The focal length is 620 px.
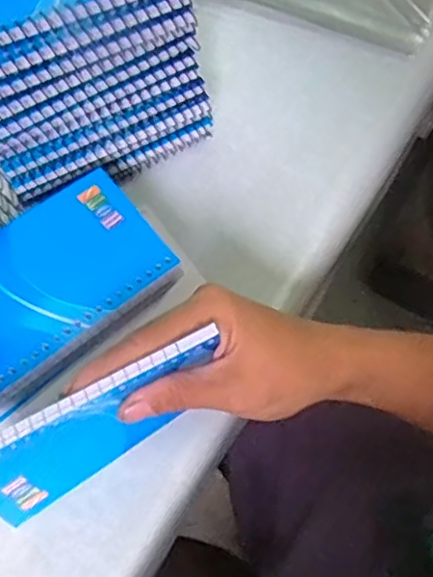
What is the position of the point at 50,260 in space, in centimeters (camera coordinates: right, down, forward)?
(-9.0, -1.6, 34.5)

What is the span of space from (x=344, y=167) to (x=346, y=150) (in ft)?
0.04

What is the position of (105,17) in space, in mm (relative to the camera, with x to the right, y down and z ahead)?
(-56, -135, 301)

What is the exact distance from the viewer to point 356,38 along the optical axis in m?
0.45

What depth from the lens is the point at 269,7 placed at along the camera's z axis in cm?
46.4

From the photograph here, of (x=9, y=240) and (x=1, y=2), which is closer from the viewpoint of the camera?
(x=1, y=2)

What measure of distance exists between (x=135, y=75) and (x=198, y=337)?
0.515ft

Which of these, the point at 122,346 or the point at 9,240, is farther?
the point at 9,240

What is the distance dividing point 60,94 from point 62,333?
0.13m

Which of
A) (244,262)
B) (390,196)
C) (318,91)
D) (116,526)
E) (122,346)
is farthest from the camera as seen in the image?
(390,196)

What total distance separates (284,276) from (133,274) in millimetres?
95

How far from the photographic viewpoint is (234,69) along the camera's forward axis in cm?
44.4

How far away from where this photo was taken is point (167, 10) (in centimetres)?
30.9

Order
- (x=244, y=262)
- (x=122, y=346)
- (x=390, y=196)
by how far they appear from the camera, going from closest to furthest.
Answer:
(x=122, y=346), (x=244, y=262), (x=390, y=196)

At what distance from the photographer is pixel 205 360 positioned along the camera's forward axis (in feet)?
1.00

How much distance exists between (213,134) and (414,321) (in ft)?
2.98

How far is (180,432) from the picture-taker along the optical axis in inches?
13.72

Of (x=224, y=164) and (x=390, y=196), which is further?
(x=390, y=196)

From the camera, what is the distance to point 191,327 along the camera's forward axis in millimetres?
292

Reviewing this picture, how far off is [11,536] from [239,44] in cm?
35.1

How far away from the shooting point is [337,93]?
43.8 centimetres

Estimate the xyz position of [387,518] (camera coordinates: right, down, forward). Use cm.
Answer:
(11.7, 15.6, 43.1)

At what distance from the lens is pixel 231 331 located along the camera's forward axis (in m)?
0.29
